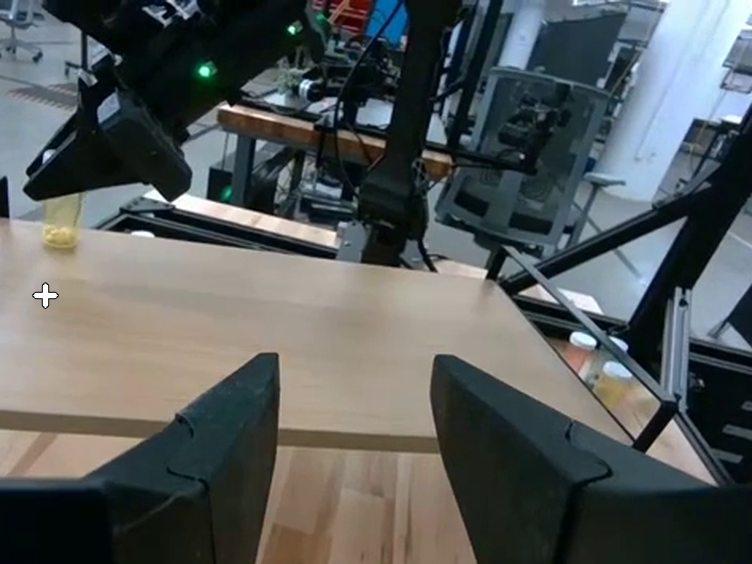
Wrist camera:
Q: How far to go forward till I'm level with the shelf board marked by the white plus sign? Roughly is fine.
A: 0.18 metres
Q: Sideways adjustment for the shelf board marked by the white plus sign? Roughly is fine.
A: Left: 0.17 metres
